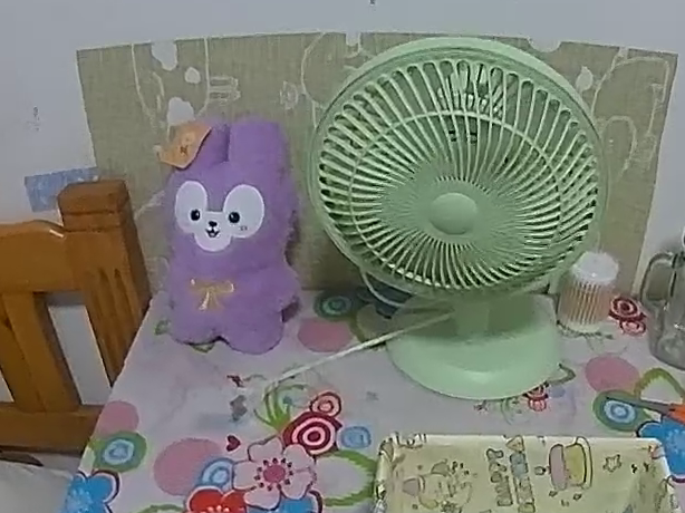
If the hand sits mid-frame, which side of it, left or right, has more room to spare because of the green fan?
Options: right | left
left
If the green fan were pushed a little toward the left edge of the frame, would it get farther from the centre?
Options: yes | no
no
